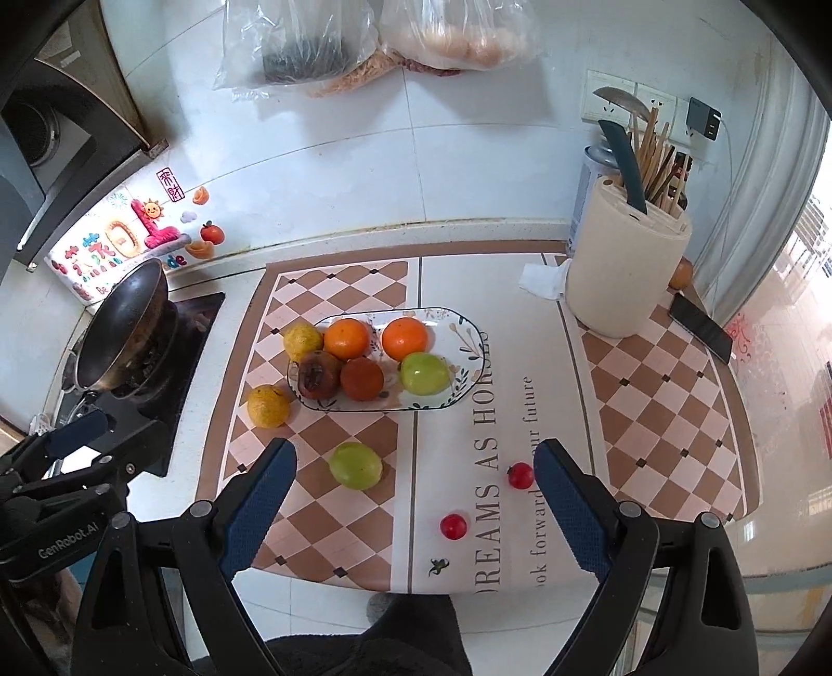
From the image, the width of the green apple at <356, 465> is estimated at 6 cm.
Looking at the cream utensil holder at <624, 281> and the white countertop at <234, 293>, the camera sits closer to the cream utensil holder.
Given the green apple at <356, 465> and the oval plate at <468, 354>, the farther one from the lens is the oval plate.
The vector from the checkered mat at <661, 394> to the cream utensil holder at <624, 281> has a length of 18 cm.
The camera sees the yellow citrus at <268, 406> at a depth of 39 cm.
